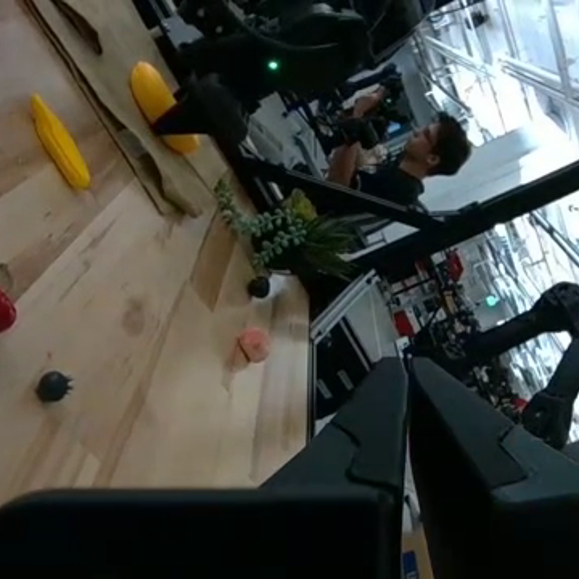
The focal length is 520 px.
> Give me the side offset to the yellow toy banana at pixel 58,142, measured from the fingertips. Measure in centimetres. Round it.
left by 22 centimetres
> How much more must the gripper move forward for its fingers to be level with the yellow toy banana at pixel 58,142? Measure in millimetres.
about 261 millimetres
